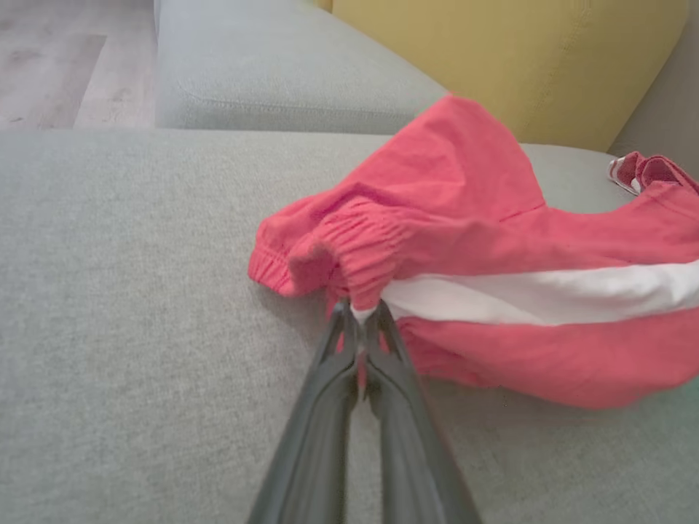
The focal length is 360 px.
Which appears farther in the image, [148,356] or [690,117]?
[690,117]

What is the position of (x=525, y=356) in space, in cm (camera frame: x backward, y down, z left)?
(-12.2, 3.3, -6.2)

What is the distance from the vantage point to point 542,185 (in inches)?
13.75

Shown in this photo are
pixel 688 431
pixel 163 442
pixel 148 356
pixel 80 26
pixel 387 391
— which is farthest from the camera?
pixel 80 26

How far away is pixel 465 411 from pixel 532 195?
14.7cm

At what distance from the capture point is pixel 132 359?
0.144 meters

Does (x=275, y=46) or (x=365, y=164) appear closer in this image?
(x=365, y=164)

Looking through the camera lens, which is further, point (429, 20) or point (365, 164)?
point (429, 20)

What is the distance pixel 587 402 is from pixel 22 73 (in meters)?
1.900

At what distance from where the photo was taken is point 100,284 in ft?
0.551

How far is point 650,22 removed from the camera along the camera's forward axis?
59.1 cm

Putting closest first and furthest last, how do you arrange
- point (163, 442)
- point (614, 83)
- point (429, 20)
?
point (163, 442), point (614, 83), point (429, 20)

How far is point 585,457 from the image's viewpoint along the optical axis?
0.150 meters

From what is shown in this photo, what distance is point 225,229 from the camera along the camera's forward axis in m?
0.213

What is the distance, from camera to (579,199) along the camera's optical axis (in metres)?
0.341

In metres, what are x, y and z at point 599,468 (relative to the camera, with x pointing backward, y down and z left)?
(-0.148, 0.093, -0.112)

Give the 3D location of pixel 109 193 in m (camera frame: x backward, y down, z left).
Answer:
(-0.222, -0.042, 0.148)

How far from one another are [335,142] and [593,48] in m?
0.550

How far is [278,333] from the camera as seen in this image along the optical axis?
6.49 inches

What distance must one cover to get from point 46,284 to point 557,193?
0.394m

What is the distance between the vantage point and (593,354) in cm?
13.5

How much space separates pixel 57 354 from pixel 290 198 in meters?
0.155

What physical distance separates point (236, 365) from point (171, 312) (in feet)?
0.136
